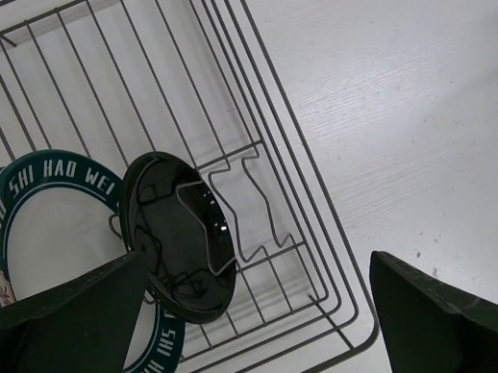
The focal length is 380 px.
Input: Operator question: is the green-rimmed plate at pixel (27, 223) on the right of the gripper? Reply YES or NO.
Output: NO
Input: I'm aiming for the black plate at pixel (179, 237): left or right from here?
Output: left
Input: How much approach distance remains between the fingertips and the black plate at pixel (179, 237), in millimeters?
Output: 102
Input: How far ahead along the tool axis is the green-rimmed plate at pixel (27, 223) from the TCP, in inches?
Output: 2.8
